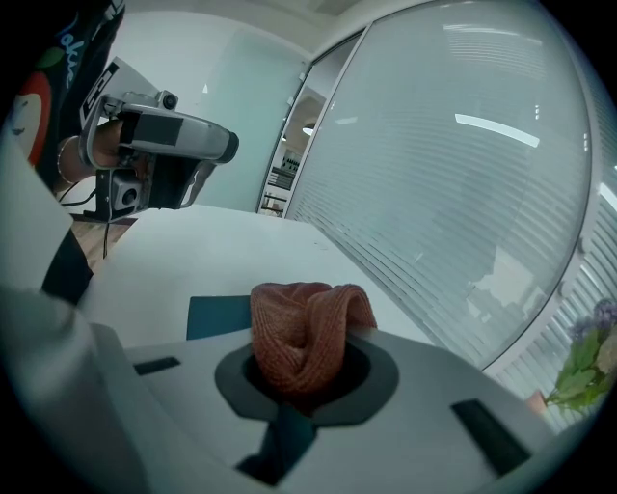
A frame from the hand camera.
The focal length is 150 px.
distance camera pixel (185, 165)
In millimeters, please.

97 millimeters

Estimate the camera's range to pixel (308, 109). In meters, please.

2.345 meters

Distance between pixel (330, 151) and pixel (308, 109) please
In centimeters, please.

288.6 centimeters

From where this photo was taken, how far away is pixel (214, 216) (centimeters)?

39.4 centimeters

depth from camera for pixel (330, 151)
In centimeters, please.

64.5 centimeters

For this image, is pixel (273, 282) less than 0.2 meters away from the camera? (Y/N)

N

